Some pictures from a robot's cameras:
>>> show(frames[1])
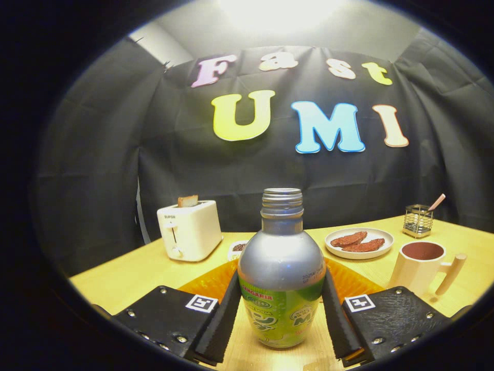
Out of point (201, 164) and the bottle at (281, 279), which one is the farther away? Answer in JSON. {"estimate": "point (201, 164)"}
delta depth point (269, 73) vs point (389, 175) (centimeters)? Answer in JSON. {"estimate_cm": 13.4}
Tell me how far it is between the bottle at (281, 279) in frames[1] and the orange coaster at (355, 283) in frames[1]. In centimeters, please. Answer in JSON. {"estimate_cm": 5.0}
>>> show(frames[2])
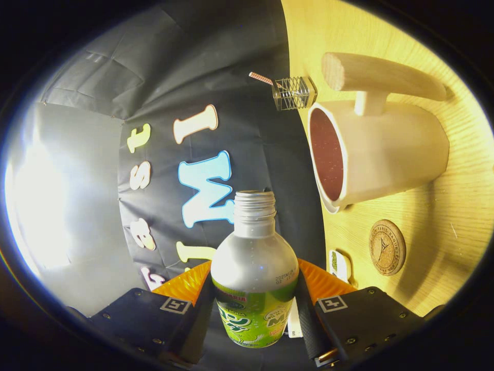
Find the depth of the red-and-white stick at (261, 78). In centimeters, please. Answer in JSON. {"estimate_cm": 36.8}
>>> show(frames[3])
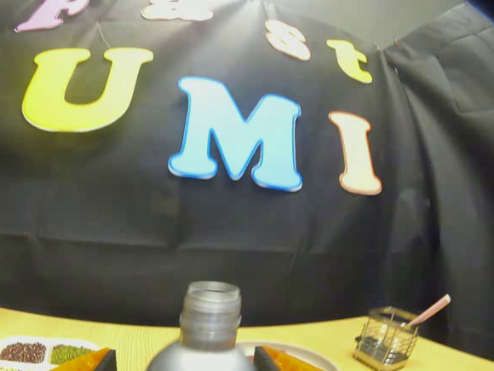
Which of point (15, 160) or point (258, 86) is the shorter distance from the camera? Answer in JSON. {"estimate": "point (15, 160)"}
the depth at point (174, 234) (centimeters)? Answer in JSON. {"estimate_cm": 53.2}
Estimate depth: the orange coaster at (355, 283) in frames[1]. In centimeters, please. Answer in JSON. {"estimate_cm": 7.4}
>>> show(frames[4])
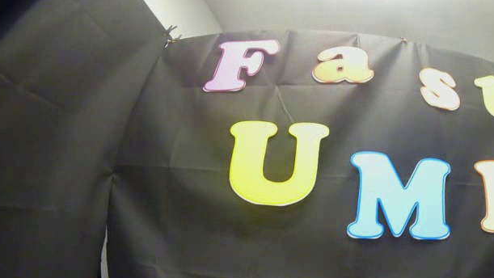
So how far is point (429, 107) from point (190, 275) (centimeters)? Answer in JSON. {"estimate_cm": 101.3}
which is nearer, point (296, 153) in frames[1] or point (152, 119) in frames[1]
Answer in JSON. {"estimate": "point (296, 153) in frames[1]"}
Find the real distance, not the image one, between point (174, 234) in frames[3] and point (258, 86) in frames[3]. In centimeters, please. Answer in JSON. {"estimate_cm": 47.8}
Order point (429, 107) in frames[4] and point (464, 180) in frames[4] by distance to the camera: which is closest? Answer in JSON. {"estimate": "point (464, 180) in frames[4]"}
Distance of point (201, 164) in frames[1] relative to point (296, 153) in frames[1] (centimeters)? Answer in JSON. {"estimate_cm": 41.3}
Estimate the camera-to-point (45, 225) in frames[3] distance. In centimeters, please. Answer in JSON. {"estimate_cm": 43.8}
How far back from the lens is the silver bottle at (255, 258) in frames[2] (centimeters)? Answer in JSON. {"estimate_cm": 9.2}
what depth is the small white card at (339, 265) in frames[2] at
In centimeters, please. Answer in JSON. {"estimate_cm": 27.9}
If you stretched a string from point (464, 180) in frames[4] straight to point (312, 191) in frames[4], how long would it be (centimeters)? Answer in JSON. {"estimate_cm": 49.6}
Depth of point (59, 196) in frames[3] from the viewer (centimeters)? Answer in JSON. {"estimate_cm": 46.3}
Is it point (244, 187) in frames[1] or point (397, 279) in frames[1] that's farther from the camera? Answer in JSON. {"estimate": "point (244, 187) in frames[1]"}
